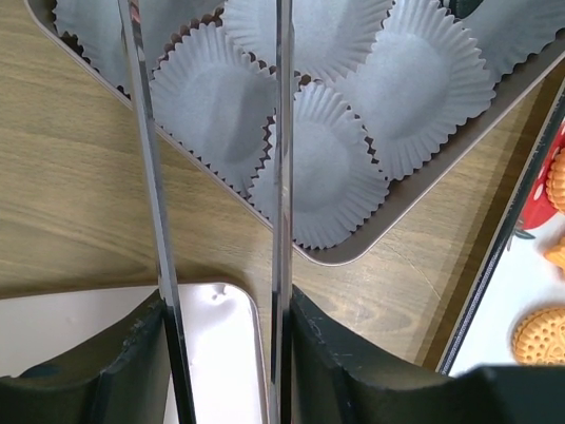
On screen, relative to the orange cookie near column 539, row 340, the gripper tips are higher.
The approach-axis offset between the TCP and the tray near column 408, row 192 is 6.0 cm.
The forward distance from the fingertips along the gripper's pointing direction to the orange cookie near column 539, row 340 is 3.1 cm.
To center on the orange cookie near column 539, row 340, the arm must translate right.
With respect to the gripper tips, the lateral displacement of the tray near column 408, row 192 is 8.5 cm right.
